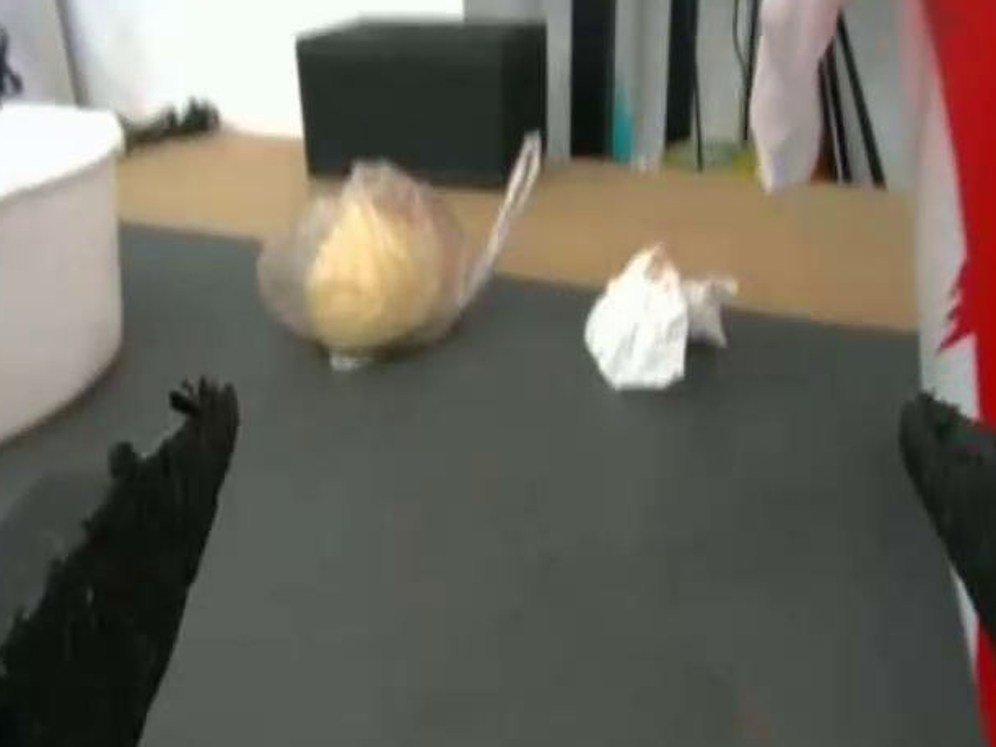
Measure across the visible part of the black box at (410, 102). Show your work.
Actual size ≈ 22.7 cm
Edge pixels: (302, 100), (546, 105)
Apparent size = √((546 − 302)² + (105 − 100)²) = 244 px
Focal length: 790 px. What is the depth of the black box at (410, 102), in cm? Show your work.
Distance from the camera = focal length × actual size ÷ apparent size = 790 × 22.7 ÷ 244 = 73.5 cm
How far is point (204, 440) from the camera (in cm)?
11.2
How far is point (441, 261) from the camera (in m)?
0.443
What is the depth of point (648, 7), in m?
1.263
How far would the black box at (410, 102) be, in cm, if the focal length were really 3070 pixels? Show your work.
Distance from the camera = focal length × actual size ÷ apparent size = 3070 × 22.7 ÷ 244 = 285.6 cm
